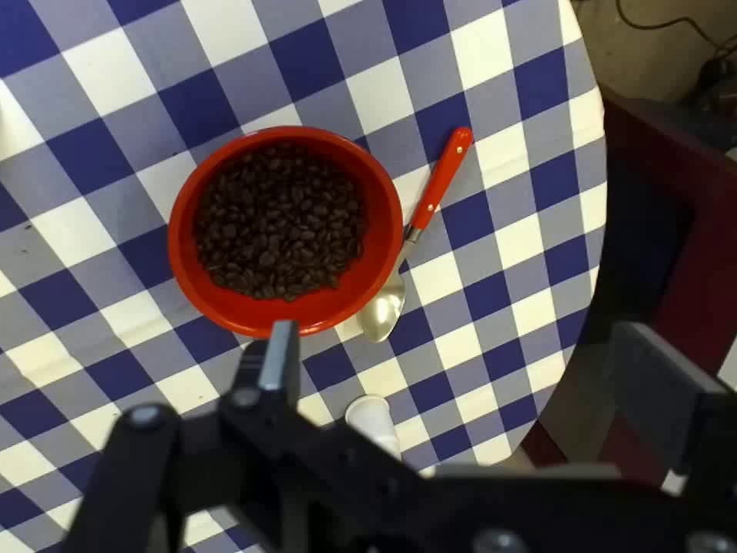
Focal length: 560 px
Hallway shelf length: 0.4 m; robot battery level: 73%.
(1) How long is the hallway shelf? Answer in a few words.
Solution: 0.4 m long
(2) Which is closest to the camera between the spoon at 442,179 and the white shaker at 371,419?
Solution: The spoon.
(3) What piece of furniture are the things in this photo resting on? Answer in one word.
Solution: Table
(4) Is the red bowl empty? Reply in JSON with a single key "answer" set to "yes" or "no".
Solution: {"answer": "no"}
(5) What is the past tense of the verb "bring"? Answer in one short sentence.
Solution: The past tense of "bring" is "brought".
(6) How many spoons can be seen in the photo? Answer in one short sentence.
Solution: There is one spoon.
